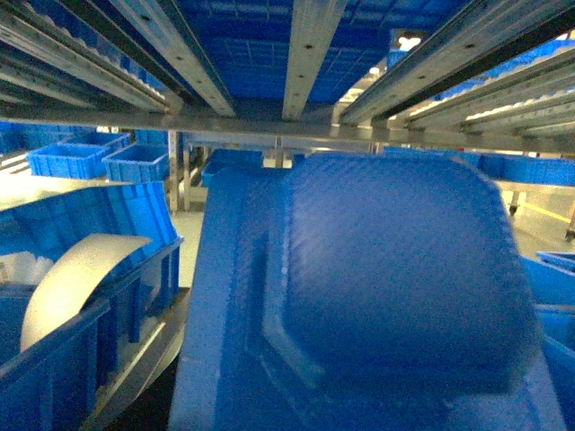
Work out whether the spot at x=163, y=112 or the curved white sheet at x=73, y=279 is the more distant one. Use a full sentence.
In this photo, of the spot at x=163, y=112 and the curved white sheet at x=73, y=279, the more distant one is the spot at x=163, y=112.
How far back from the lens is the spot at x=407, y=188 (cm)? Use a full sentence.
Seen from the camera, the spot at x=407, y=188 lies at a depth of 7.8 cm.
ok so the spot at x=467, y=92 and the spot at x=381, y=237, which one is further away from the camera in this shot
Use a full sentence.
Comparing how far the spot at x=467, y=92 and the spot at x=381, y=237 are from the camera, the farther is the spot at x=467, y=92.
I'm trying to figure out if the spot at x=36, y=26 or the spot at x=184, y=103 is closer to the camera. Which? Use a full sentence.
Measured from the camera, the closer of the spot at x=36, y=26 and the spot at x=184, y=103 is the spot at x=36, y=26.
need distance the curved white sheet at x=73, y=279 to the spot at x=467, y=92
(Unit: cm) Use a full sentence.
The curved white sheet at x=73, y=279 and the spot at x=467, y=92 are 66.8 cm apart.
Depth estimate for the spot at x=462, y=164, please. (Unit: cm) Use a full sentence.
The photo places the spot at x=462, y=164 at a depth of 8.1 cm.
